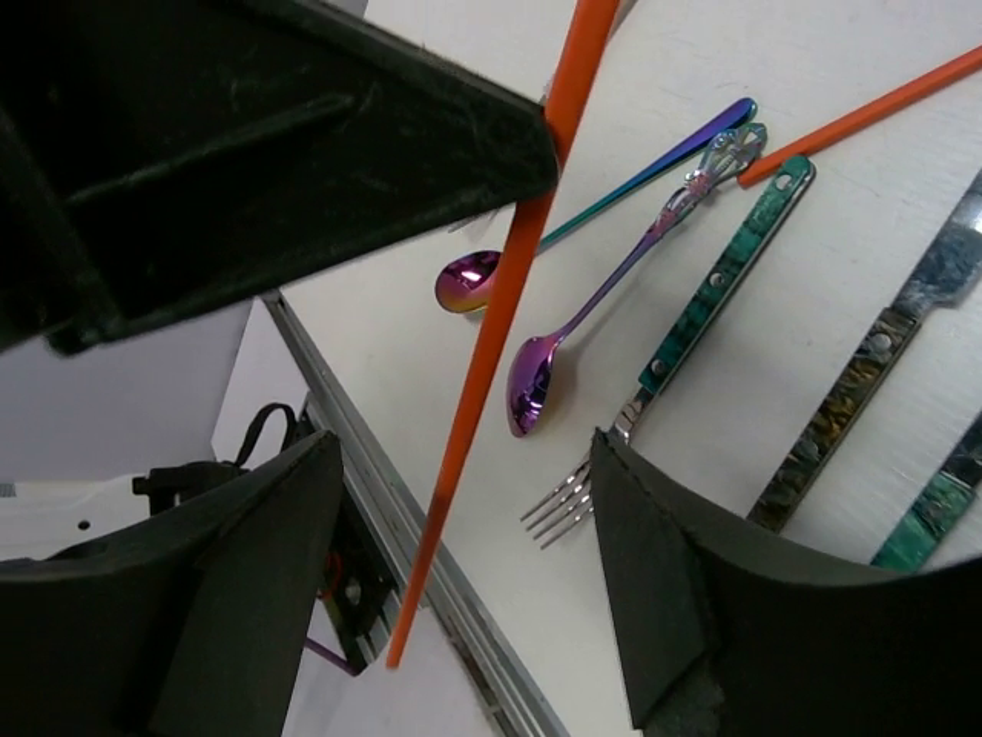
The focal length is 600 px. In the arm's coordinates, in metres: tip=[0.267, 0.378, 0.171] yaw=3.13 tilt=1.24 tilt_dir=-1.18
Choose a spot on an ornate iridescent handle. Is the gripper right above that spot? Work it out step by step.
Ornate iridescent handle: pixel (895, 329)
Where the gripper would land: (755, 459)
Gap right in the picture ≈ 0.056 m
Gap up in the picture ≈ 0.044 m
Picture right, in the arm's axes = (cos(yaw), sin(yaw)) = (cos(3.13), sin(3.13)) = (-1.000, 0.012)
Picture up, in the arm's axes = (-sin(yaw), cos(yaw)) = (-0.012, -1.000)
Move = gap right · picture right + gap up · picture up = 0.056 · (-1.000, 0.012) + 0.044 · (-0.012, -1.000) = (-0.057, -0.043) m
Goal = tip + move = (0.267, 0.378) + (-0.057, -0.043) = (0.210, 0.335) m
Distance to move = √((-0.057)² + (-0.043)²) = 0.071 m
Lined up (within 0.02 m)? 0.071 ≥ 0.02, so no
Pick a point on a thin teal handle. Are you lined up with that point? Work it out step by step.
Thin teal handle: pixel (795, 172)
Where the gripper would land: (755, 459)
Gap right in the picture ≈ 0.030 m
Gap up in the picture ≈ 0.112 m
Picture right, in the arm's axes = (cos(yaw), sin(yaw)) = (cos(3.13), sin(3.13)) = (-1.000, 0.012)
Picture up, in the arm's axes = (-sin(yaw), cos(yaw)) = (-0.012, -1.000)
Move = gap right · picture right + gap up · picture up = 0.030 · (-1.000, 0.012) + 0.112 · (-0.012, -1.000) = (-0.031, -0.112) m
Goal = tip + move = (0.267, 0.378) + (-0.031, -0.112) = (0.236, 0.266) m
Distance to move = √((-0.031)² + (-0.112)²) = 0.116 m
Lined up (within 0.02 m)? 0.116 ≥ 0.02, so no
